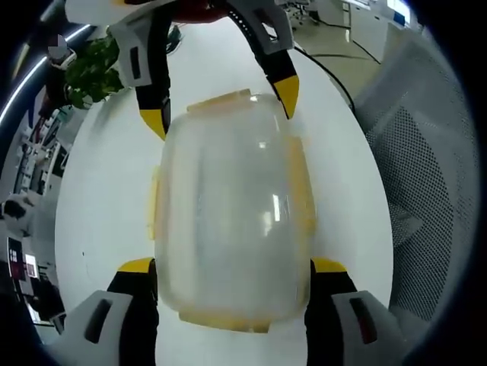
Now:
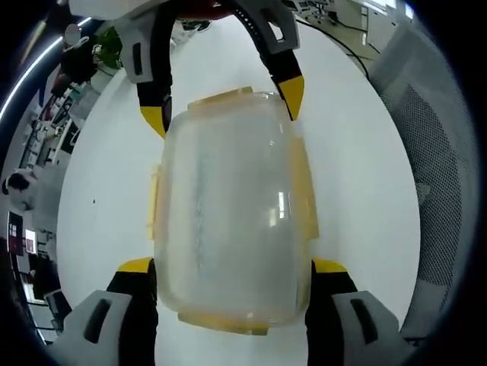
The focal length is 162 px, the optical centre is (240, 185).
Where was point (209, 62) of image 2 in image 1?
hidden
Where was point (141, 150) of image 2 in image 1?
[114, 215]
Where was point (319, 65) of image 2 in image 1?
hidden
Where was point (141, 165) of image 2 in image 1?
[116, 231]
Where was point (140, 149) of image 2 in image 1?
[113, 212]
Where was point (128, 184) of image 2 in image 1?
[109, 247]
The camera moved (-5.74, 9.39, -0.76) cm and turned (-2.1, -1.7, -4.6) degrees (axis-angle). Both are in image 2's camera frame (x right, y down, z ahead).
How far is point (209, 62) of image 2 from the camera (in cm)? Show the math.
In image 1: hidden, so can't triangulate
Estimated depth ≈ 28.9 cm
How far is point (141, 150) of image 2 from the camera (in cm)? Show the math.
In image 1: (114, 215)
Lens distortion: too large to triangulate
Estimated depth ≈ 25.7 cm
